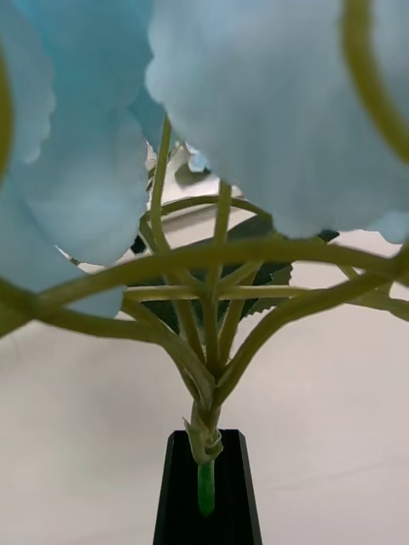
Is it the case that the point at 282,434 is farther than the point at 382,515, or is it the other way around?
the point at 282,434

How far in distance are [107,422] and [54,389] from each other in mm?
105

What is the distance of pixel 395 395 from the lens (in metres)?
0.34

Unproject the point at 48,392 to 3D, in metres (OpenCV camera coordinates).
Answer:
(-0.208, 0.165, 0.459)

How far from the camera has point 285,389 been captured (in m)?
0.38

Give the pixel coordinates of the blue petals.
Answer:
(265,102)

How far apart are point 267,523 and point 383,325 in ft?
0.82

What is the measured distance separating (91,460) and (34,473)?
0.07 m

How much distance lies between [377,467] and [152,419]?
0.24 m

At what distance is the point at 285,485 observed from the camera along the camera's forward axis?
1.036 feet

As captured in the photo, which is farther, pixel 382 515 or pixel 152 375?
pixel 152 375

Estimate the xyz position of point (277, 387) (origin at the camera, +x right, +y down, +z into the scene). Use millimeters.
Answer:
(89, 130, 383)

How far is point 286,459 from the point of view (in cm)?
33.1

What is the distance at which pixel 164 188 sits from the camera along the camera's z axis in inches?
28.97

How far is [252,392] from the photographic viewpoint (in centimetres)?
38.6

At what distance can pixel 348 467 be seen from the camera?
1.027 ft

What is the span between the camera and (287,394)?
0.37 m

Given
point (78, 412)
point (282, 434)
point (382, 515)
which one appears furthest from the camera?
point (78, 412)
